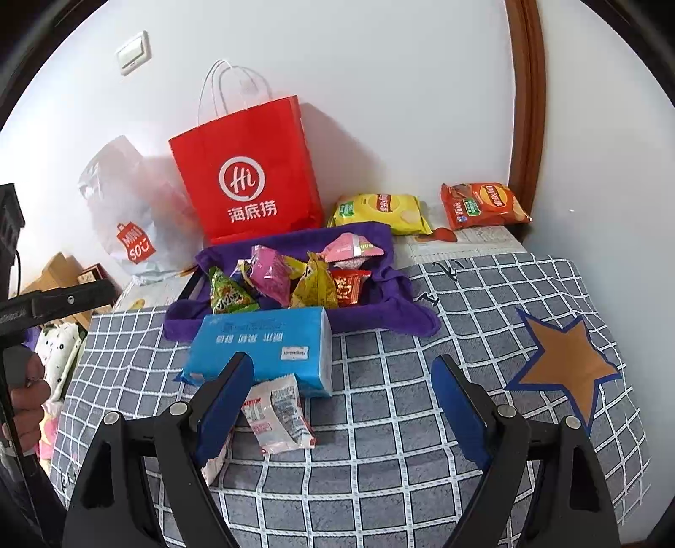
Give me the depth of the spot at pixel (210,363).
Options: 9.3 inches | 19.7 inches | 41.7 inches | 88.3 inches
9.3 inches

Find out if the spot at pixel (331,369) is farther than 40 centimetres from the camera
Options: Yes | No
No

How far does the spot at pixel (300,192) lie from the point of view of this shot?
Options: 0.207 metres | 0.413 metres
0.413 metres

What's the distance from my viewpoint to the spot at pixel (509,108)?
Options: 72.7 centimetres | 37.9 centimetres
37.9 centimetres

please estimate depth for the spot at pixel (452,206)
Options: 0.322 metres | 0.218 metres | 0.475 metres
0.475 metres

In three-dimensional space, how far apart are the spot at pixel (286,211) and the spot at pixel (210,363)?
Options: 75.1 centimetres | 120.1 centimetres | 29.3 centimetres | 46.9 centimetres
29.3 centimetres

